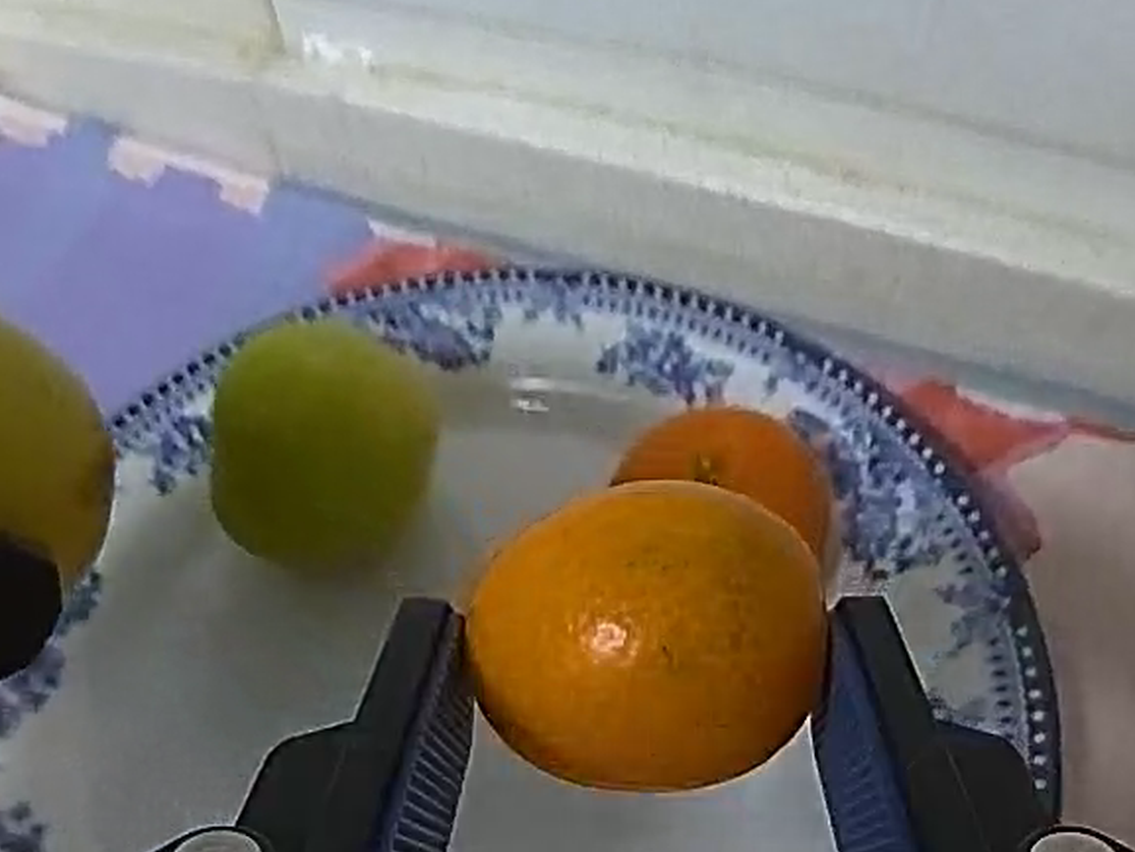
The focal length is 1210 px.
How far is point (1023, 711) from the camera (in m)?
0.20
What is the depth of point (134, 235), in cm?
31.6
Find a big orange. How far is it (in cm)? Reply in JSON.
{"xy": [650, 624], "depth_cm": 10.7}
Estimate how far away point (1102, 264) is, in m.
0.23
